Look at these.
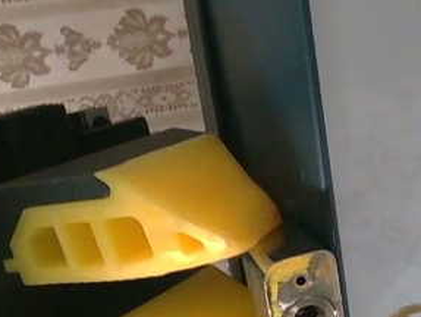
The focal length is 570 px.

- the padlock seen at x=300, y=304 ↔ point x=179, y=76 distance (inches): 23.3
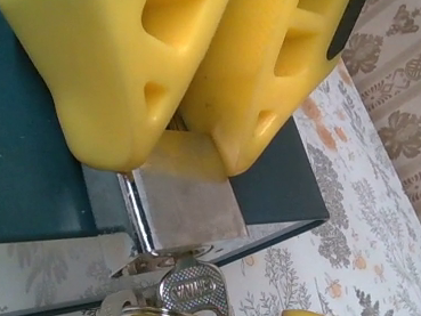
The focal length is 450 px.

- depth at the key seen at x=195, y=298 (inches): 3.3
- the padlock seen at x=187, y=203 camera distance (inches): 3.3
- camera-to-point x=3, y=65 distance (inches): 3.5
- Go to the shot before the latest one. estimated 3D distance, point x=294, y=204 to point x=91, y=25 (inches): 22.7
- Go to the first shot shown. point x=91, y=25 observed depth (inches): 26.2
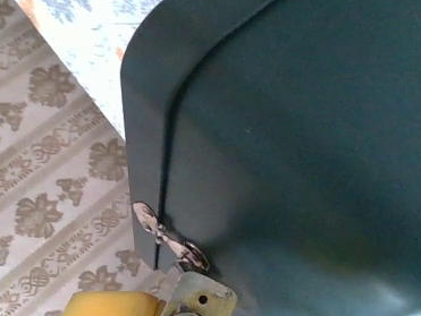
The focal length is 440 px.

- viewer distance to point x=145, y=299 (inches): 4.5
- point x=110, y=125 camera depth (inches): 27.1
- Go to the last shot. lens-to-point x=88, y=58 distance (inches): 20.3
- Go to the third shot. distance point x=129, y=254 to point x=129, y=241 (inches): 0.8
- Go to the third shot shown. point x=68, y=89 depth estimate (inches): 26.4
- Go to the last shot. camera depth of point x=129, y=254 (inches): 26.5
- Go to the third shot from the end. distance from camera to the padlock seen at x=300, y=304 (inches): 4.4
